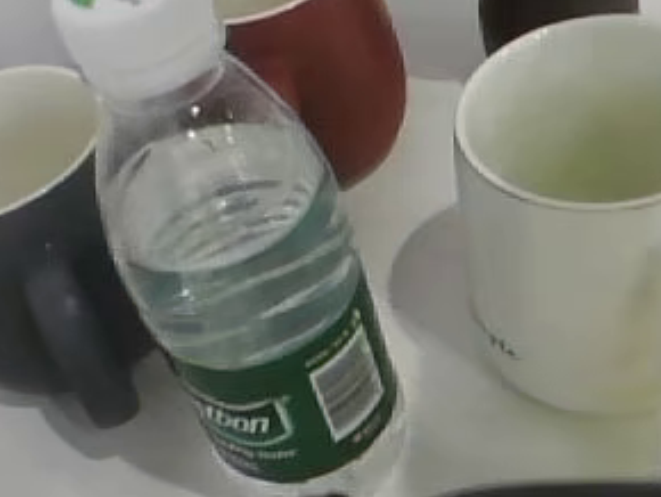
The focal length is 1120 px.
### Work out how far the dark red mug seen at (290, 12) is from the camera's viewpoint.
roughly 15.2 inches

### I'd like to know which is nearer the camera: the surface at (550, 400) or the surface at (178, 30).
the surface at (178, 30)

### Report the depth value at the small dark mug seen at (3, 217).
roughly 13.1 inches

### Which is closer: the surface at (44, 172), the surface at (634, 356)?
the surface at (634, 356)

